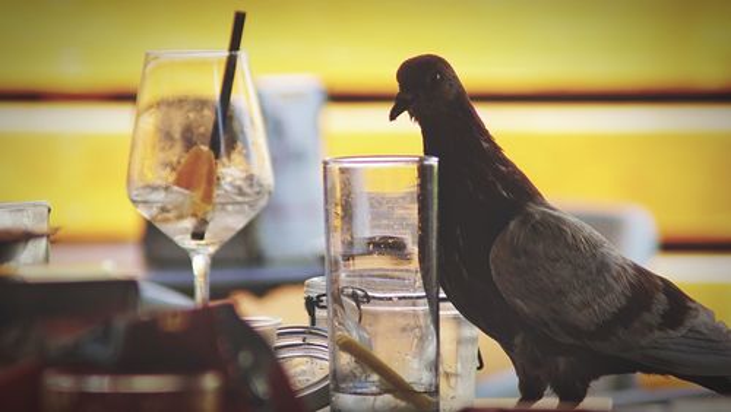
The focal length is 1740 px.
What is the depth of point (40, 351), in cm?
90.8
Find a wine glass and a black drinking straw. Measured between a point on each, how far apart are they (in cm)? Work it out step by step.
Wine glass: pixel (198, 151), depth ≈ 112.9 cm
Black drinking straw: pixel (222, 105), depth ≈ 113.9 cm
Offset in the image plane ≈ 3.4 cm
Depth offset = 113.9 - 112.9 = 1.0 cm
Straight-line distance = √(offset in the image plane² + depth offset²) = √(3.4² + 1.0²) = 3.5 cm
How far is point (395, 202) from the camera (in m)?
1.084
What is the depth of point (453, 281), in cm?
111.8
